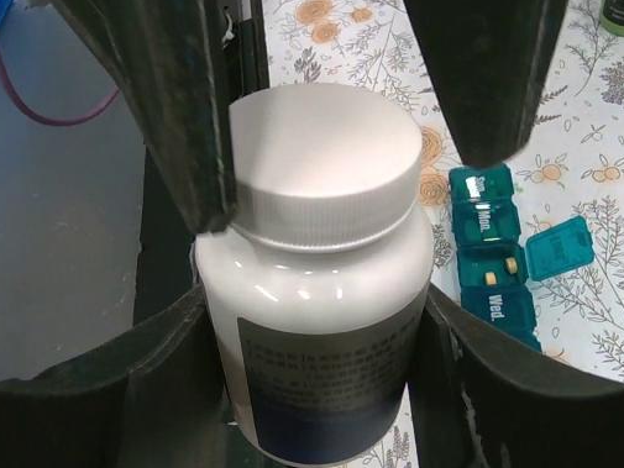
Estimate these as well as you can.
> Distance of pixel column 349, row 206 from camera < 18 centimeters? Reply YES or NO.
YES
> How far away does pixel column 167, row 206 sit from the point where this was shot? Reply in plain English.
About 43.1 centimeters.
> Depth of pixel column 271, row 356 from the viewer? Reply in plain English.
Maybe 9.6 centimeters.
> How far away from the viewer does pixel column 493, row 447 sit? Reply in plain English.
It's 6.7 centimeters away.
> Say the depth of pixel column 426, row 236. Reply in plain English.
Pixel column 426, row 236 sits about 9.7 centimeters away.
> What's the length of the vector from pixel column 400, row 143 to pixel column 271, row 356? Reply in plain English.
About 4.7 centimeters apart.
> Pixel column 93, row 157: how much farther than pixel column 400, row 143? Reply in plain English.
41.5 centimeters, approximately.
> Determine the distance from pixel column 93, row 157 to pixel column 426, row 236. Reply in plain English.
About 47.9 centimeters.
